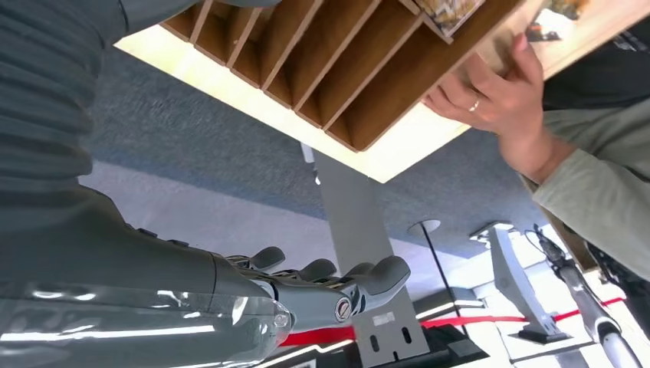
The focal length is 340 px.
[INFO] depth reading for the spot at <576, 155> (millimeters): 522
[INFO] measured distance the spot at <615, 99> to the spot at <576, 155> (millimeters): 97
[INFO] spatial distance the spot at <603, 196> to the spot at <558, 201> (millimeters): 57
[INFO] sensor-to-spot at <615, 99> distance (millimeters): 507
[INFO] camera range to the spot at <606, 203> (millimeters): 500
